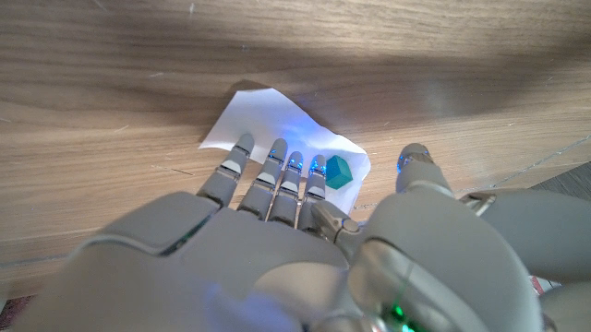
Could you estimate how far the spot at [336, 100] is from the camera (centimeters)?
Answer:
14.2 cm
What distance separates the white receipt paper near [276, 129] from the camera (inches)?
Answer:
5.7 in
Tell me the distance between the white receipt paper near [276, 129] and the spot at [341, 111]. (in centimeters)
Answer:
4.9 cm
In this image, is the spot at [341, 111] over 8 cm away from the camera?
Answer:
yes
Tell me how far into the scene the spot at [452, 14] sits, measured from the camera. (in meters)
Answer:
0.111 m
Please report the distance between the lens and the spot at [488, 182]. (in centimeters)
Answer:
33.6 cm
